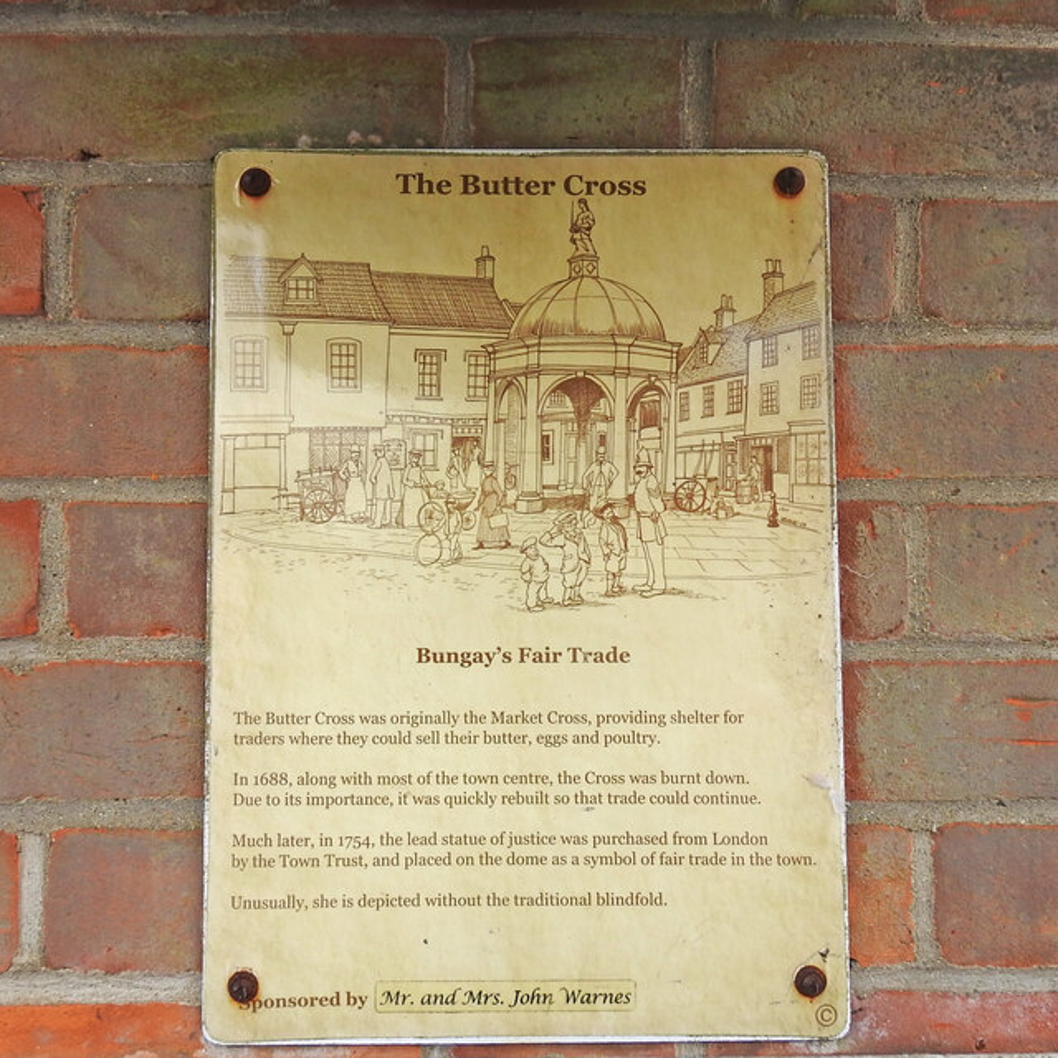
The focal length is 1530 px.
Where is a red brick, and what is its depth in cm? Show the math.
Location: (577, 93)
Opposite edges: (475, 93), (678, 93)
Apparent size = 678 - 475 = 203 px
Actual size ≈ 10.0 cm
Depth = focal length × actual size / apparent size = 1530 × 10.0 / 203 = 75.4 cm
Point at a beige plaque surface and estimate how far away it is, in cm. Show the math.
Location: (521, 602)
Opposite edges: (514, 159), (528, 1032)
Apparent size = √((528 - 514)² + (1032 - 159)²) = 873 px
Actual size ≈ 42.0 cm
Depth = focal length × actual size / apparent size = 1530 × 42.0 / 873 = 73.6 cm
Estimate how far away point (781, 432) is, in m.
0.74
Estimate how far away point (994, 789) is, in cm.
74.4
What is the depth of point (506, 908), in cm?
73.1
